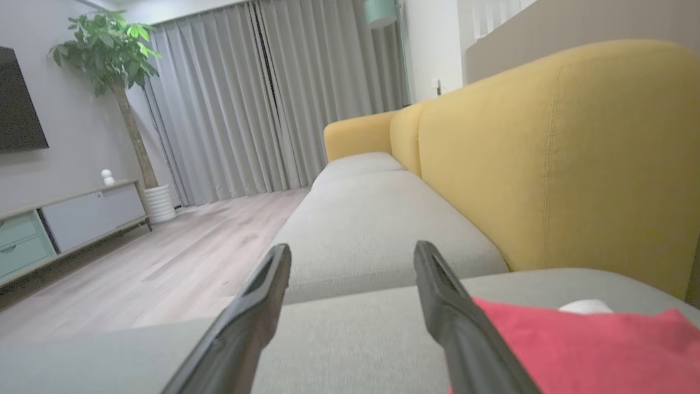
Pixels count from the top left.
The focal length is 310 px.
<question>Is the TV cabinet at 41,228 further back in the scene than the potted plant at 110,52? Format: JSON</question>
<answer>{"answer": false}</answer>
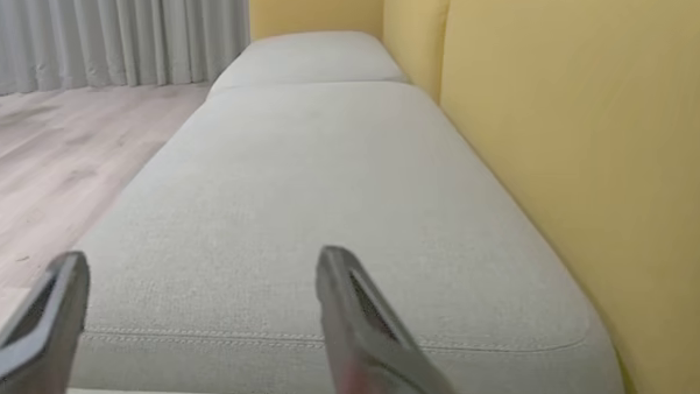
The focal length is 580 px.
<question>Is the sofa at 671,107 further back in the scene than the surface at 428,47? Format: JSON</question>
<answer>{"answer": false}</answer>
